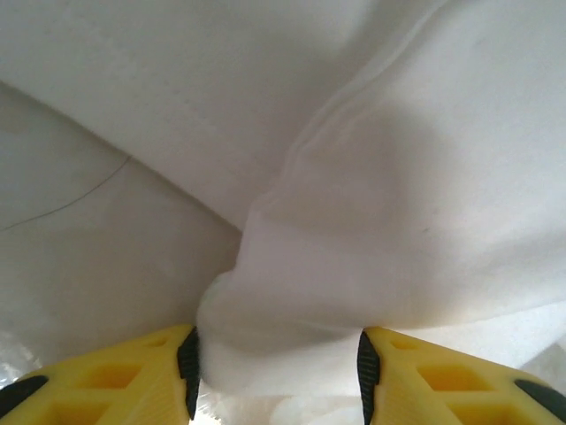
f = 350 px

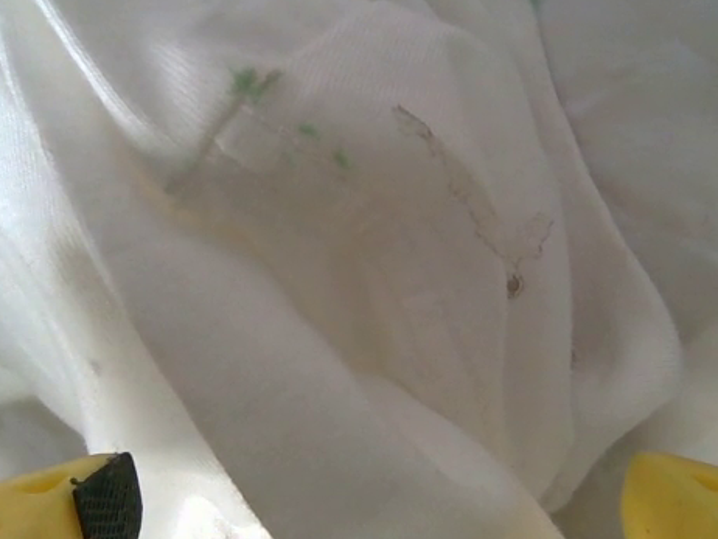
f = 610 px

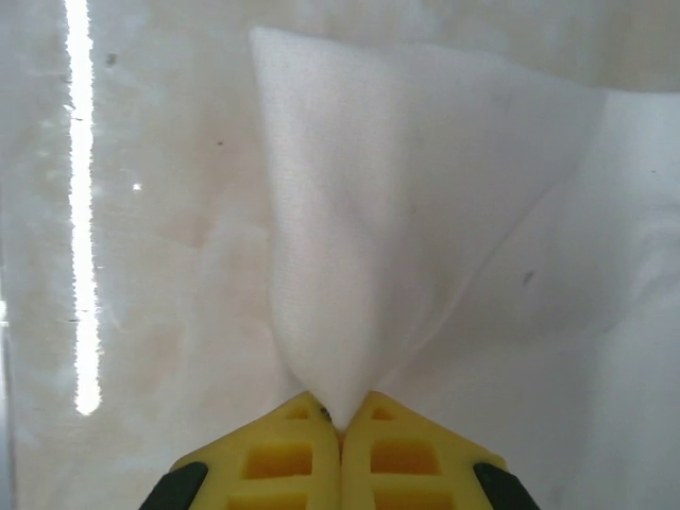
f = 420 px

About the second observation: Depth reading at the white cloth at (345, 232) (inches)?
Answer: about 3.3 in
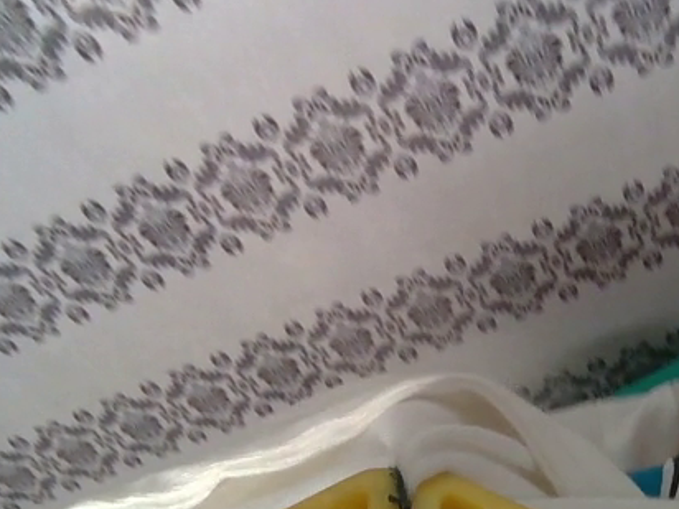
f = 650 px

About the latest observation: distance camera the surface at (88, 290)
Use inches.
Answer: about 17.0 in
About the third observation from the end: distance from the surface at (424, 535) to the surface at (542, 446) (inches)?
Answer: about 1.5 in
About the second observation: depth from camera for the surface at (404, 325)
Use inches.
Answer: about 3.5 in
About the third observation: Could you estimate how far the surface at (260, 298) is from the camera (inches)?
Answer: about 5.0 in
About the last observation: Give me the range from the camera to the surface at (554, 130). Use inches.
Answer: about 14.3 in
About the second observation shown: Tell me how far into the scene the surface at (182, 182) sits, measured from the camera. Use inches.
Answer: about 2.9 in
